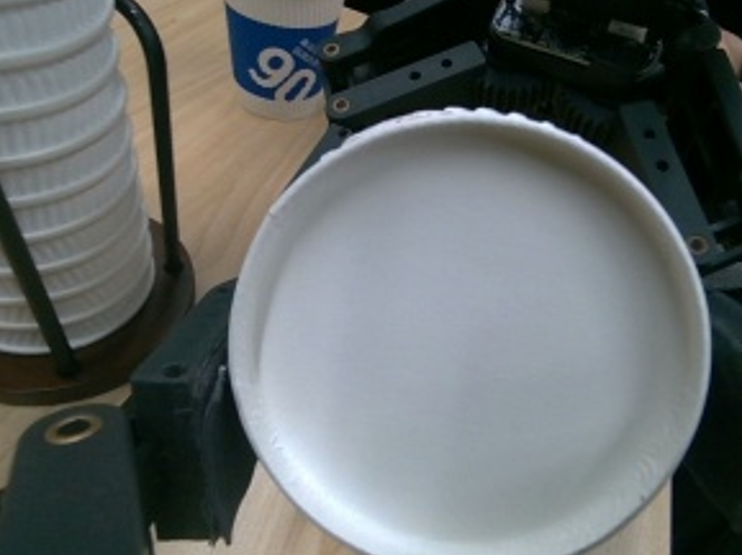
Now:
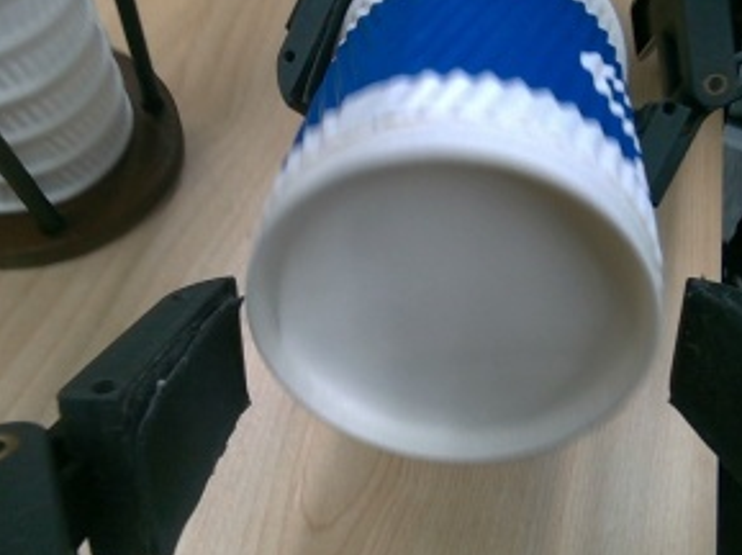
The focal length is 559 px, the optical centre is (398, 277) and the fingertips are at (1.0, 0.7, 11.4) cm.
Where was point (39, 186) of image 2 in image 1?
[65, 333]
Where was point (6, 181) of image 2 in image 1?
[39, 327]
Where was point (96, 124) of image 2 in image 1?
[124, 284]
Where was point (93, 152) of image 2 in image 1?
[117, 307]
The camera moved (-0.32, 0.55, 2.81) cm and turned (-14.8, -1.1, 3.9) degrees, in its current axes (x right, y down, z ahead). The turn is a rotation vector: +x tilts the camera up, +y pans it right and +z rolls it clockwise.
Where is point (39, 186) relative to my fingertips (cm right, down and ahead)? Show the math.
Match in image 1: (65, 333)
Lens distortion: small
With the camera's turn undone = (65, 333) rotated by (14.8, 1.1, -3.9) degrees = (78, 210)
Disparity in x = 78 - 39 = 39 px
Pixels from centre = 78 - 398 = -320 px
Depth = (focal length * move right - pixels from centre * move ahead) / disparity = (559 * (-0.32) - (-320) * 2.81) / 39 = (-178.88 - (-899.2)) / 39 = 720.32 / 39 = 18.5 cm
Right of the camera = (x - centre x) * depth / focal length = (39 - 398) * 18.5 / 559 = -11.9 cm
Down from the camera = (y - centre y) * depth / focal length = (186 - 277) * 18.5 / 559 = -3.0 cm
Offset = (right, down, depth) - fingertips = (-11.9, -3.0, 18.5) - (1.0, 0.7, 11.4) = (-12.9, -3.7, 7.1) cm
Is that point where the fingertips would close? no
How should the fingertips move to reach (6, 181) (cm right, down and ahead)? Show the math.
Match in image 1: (39, 327)
Lens distortion: small
With the camera's turn undone = (39, 327) rotated by (14.8, 1.1, -3.9) degrees = (52, 206)
Disparity in x = 52 - 6 = 46 px
Pixels from centre = 52 - 398 = -346 px
Depth = (focal length * move right - pixels from centre * move ahead) / disparity = (559 * (-0.32) - (-346) * 2.81) / 46 = (-178.88 - (-972.26)) / 46 = 793.38 / 46 = 17.2 cm
Right of the camera = (x - centre x) * depth / focal length = (6 - 398) * 17.2 / 559 = -12.1 cm
Down from the camera = (y - centre y) * depth / focal length = (181 - 277) * 17.2 / 559 = -3.0 cm
Offset = (right, down, depth) - fingertips = (-12.1, -3.0, 17.2) - (1.0, 0.7, 11.4) = (-13.1, -3.7, 5.8) cm
Is that point where the fingertips would close? no
